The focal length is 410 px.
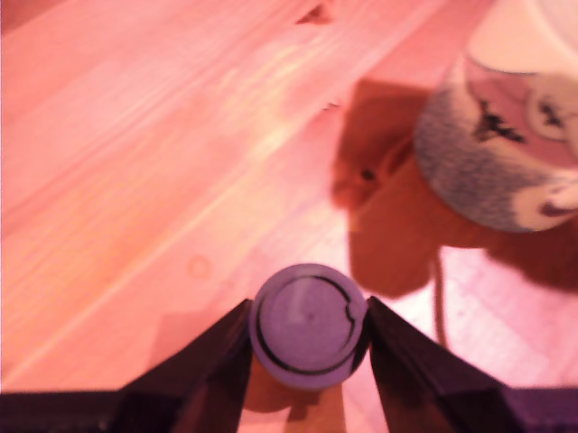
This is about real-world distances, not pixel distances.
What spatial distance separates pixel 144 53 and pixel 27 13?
68 millimetres

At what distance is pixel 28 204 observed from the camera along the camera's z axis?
0.563 feet

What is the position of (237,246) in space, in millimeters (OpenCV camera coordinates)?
(-26, 9, 169)

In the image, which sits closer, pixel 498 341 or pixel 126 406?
pixel 126 406

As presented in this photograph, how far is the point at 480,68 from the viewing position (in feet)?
0.427

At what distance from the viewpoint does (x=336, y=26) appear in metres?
0.215

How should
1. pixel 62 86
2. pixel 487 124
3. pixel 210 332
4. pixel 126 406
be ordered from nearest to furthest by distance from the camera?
1. pixel 126 406
2. pixel 210 332
3. pixel 487 124
4. pixel 62 86

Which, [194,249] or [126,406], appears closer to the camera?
[126,406]

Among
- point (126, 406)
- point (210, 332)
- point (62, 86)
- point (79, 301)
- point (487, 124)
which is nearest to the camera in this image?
point (126, 406)

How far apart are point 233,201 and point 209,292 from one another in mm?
41

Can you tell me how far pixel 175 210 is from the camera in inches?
6.84

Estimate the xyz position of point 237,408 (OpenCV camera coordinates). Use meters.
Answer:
(-0.016, 0.049, 0.109)

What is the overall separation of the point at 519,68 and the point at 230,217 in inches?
4.57

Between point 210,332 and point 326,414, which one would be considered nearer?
point 210,332

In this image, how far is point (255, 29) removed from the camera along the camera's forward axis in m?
0.212

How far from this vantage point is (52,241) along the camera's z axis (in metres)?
0.166

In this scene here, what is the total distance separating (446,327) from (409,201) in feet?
0.180

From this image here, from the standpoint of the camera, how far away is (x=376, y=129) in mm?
193

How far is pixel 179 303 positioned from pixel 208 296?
0.037ft

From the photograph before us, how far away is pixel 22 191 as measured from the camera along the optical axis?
0.173m

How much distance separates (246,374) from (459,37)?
19.9 centimetres

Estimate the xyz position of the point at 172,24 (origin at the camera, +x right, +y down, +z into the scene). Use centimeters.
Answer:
(-6.4, -10.3, 21.0)

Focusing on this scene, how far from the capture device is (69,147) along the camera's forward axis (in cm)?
18.2
